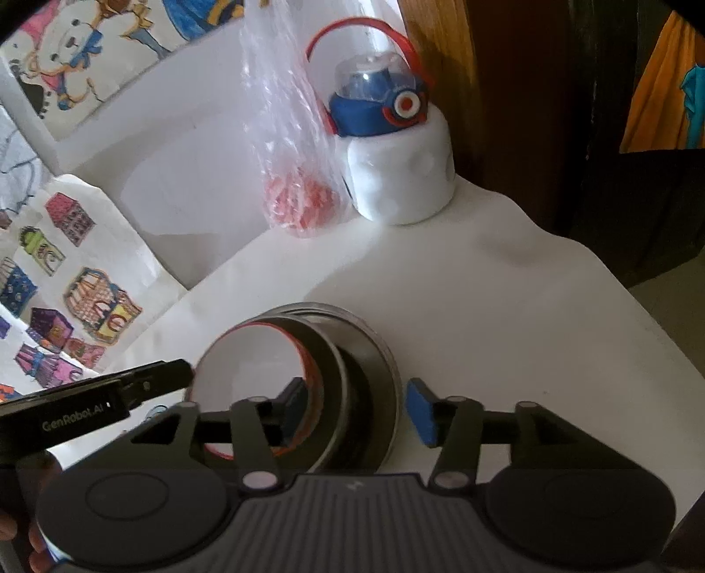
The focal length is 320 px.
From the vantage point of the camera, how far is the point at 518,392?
199mm

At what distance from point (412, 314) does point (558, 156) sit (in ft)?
1.260

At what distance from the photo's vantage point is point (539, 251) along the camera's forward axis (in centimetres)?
24.6

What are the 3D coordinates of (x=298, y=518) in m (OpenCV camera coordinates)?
(-0.009, 0.035, 0.045)

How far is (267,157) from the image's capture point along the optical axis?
270 mm

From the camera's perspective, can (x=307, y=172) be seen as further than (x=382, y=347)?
Yes

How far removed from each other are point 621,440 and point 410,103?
0.287m

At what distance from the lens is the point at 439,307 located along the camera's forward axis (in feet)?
0.831

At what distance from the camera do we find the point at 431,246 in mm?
287

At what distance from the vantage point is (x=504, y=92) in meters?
0.263

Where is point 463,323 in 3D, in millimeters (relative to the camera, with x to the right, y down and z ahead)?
(82, 14, 239)

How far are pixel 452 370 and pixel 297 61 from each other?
0.262m

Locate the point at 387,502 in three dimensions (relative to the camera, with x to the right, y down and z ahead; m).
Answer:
(0.006, 0.034, 0.049)

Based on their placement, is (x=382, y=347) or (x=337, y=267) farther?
(x=337, y=267)

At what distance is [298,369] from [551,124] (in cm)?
44.2

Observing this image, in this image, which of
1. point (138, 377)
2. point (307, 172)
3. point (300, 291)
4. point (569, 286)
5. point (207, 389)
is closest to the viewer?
point (138, 377)

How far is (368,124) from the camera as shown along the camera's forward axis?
0.228 m

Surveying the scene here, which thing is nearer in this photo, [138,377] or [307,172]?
[138,377]

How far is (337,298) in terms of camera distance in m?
0.290

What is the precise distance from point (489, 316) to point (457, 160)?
0.195 m

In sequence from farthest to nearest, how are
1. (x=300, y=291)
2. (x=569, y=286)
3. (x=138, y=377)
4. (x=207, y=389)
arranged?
(x=300, y=291) > (x=569, y=286) > (x=207, y=389) > (x=138, y=377)

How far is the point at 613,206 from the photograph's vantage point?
488 millimetres

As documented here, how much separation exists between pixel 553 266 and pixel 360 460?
21.1cm
